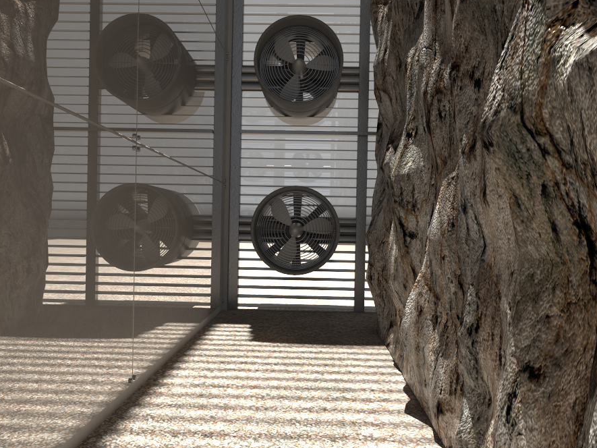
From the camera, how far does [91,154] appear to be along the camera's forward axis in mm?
4730

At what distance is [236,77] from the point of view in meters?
12.1

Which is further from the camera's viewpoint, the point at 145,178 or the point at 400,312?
the point at 400,312

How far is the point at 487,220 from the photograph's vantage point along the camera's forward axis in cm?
389

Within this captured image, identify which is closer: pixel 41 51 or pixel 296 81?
pixel 41 51

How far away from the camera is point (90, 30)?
466 centimetres

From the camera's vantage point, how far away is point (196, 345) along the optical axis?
8.46 m

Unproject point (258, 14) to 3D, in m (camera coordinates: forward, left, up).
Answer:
(12.04, 0.80, 4.20)

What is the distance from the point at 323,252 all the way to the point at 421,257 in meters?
5.63

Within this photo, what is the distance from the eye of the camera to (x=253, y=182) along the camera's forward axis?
1221cm

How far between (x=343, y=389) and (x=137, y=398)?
2.13 metres

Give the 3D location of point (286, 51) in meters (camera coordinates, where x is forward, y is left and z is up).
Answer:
(11.03, 0.22, 3.17)

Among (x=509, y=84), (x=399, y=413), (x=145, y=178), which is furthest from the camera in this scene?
(x=145, y=178)

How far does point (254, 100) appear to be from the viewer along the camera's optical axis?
1221 centimetres

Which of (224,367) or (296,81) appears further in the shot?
(296,81)

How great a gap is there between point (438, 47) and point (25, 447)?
4628 mm

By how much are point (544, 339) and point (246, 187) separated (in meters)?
9.68

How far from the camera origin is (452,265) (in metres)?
4.77

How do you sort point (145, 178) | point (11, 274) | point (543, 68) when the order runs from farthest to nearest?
point (145, 178) > point (11, 274) > point (543, 68)

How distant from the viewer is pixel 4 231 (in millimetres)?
3409

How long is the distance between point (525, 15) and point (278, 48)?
349 inches

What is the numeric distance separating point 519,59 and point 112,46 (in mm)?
3627

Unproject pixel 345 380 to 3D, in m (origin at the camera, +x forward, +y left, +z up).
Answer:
(6.75, -0.53, -1.77)
